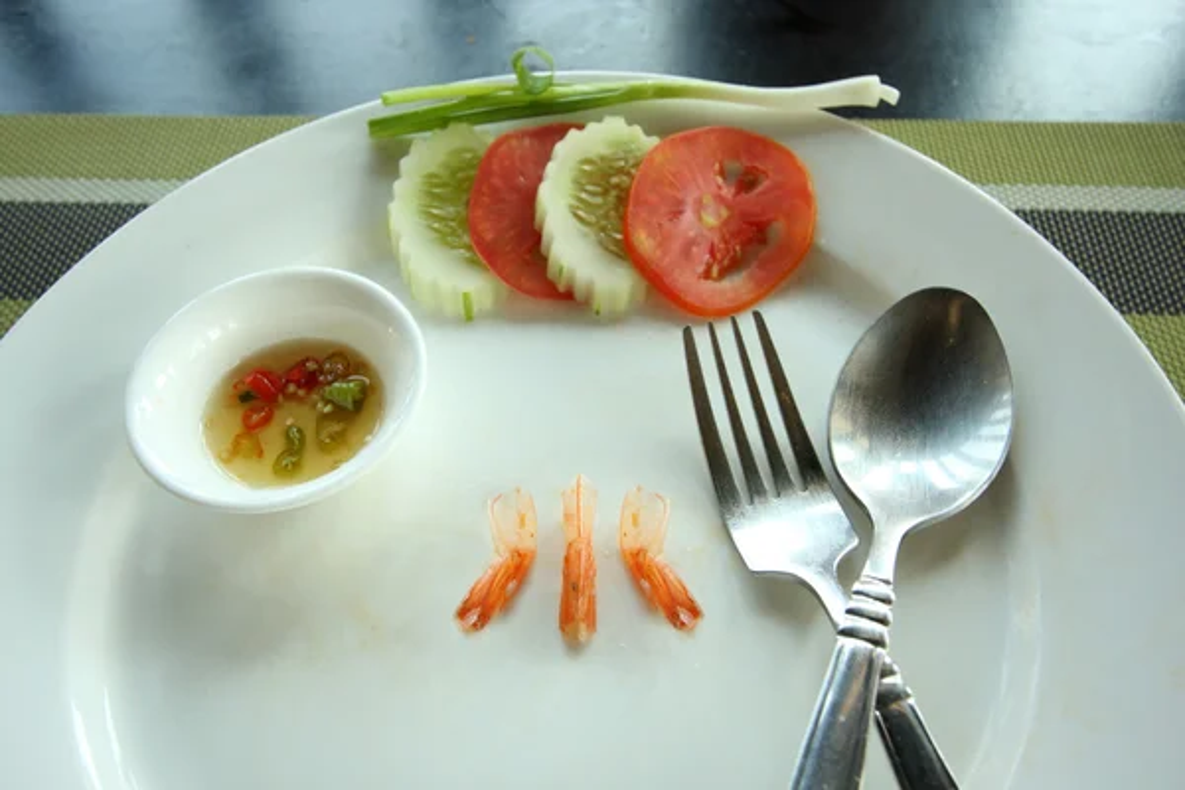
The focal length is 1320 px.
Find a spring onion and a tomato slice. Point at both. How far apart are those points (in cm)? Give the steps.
Spring onion: pixel (597, 95), depth ~ 35.2 cm
Tomato slice: pixel (719, 218), depth ~ 33.9 cm
Offset across the image ~ 4.7 cm
Depth offset = 35.2 - 33.9 = 1.3 cm
Distance = sqrt(offset across the image**2 + depth offset**2) = sqrt(4.7**2 + 1.3**2) = 4.9 cm
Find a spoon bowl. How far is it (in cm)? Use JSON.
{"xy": [923, 411], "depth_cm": 30.1}
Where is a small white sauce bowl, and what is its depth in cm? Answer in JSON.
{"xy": [241, 334], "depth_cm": 31.8}
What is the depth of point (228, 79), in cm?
43.4
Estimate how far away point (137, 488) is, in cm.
30.4
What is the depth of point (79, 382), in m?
0.31
